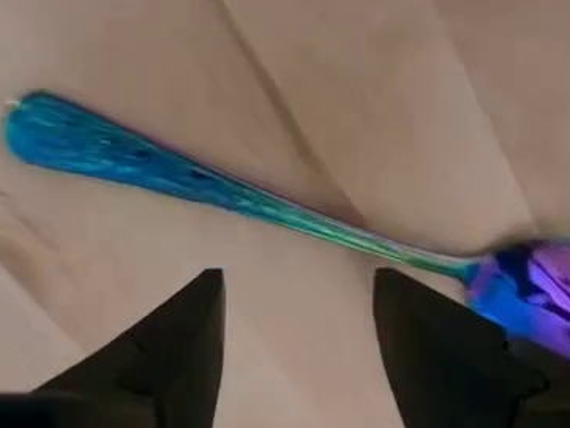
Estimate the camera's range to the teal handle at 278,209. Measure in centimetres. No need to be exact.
Approximately 14 centimetres
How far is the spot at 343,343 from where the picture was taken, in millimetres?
Approximately 165 millimetres
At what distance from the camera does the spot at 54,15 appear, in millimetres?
Approximately 121 millimetres
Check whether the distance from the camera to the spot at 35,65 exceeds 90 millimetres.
Yep
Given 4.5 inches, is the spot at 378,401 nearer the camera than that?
Nope
